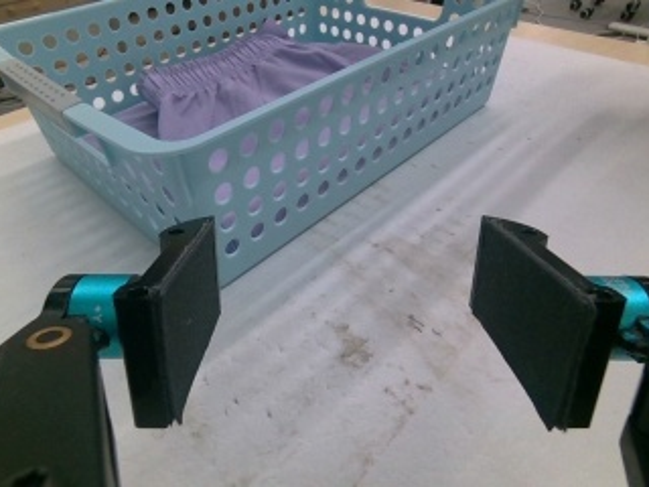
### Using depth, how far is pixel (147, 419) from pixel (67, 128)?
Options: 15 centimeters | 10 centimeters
15 centimeters

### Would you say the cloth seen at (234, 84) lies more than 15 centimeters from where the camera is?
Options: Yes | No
Yes

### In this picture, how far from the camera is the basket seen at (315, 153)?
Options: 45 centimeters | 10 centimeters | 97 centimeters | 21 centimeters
21 centimeters

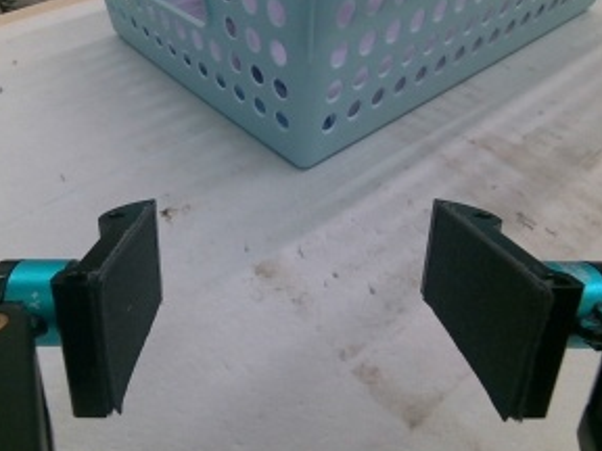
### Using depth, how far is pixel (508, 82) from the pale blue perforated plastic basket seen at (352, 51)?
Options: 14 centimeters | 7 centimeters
14 centimeters

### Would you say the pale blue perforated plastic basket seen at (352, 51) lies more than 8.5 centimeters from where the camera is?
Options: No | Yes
Yes

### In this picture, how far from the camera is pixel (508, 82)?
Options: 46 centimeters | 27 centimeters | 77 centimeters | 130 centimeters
27 centimeters

